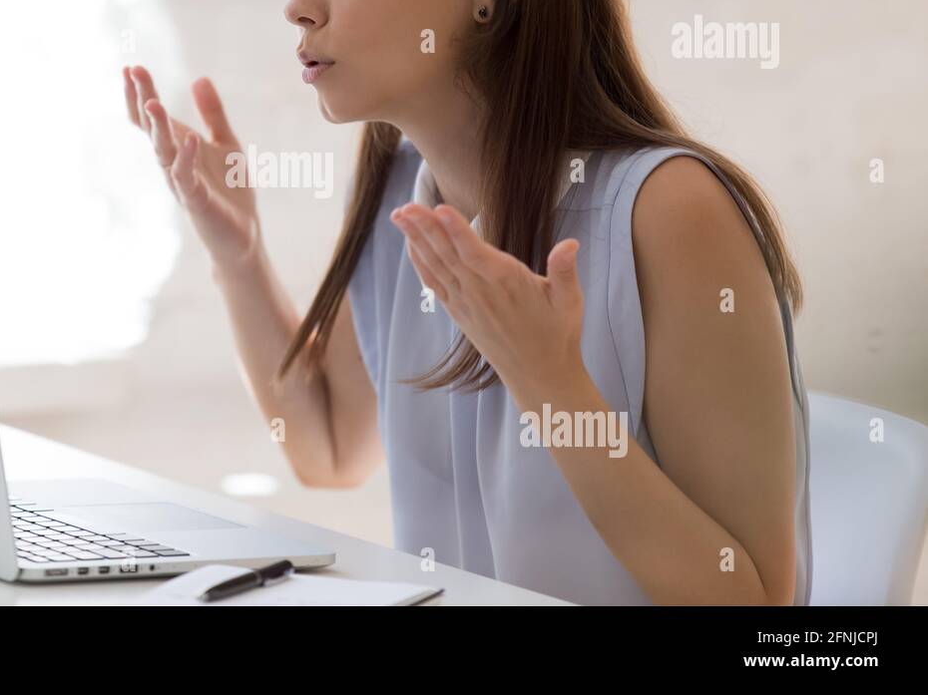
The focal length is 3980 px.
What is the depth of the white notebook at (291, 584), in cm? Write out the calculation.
Edges: (146, 592), (443, 592)
Physical size across the line of sight ~ 19.6 cm
Size in the image = 443 - 146 = 297 px
Distance = focal length * physical size / size in the image = 3980 * 19.6 / 297 = 262.7 cm
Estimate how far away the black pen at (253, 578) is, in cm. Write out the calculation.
Edges: (200, 598), (294, 566)
Physical size across the line of sight ~ 6.6 cm
Size in the image = sqrt((294 - 200)**2 + (598 - 566)**2) = 99 px
Distance = focal length * physical size / size in the image = 3980 * 6.6 / 99 = 265.3 cm
